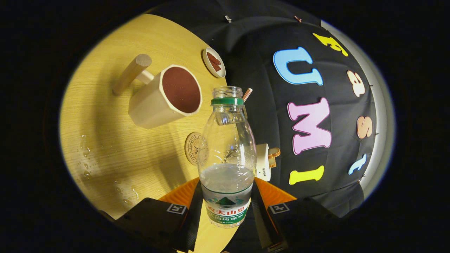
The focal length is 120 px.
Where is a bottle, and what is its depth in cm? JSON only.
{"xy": [227, 149], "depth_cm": 9.6}
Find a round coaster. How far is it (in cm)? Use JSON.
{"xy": [192, 143], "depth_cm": 26.5}
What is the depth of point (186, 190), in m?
0.101
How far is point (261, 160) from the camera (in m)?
0.351
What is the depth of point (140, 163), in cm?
13.7
